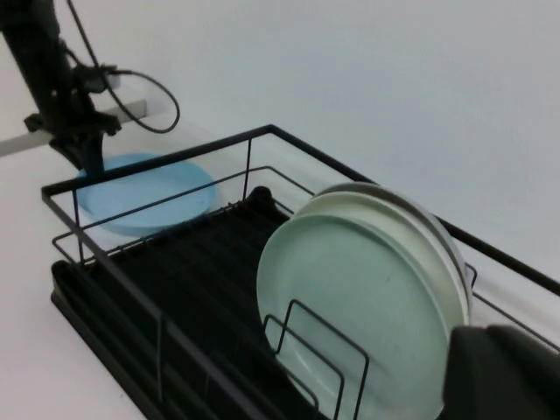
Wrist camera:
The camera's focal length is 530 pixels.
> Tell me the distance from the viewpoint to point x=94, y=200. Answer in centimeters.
About 64.6 cm
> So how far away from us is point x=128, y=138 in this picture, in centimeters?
About 77.6 cm
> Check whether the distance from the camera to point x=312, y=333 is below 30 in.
Yes
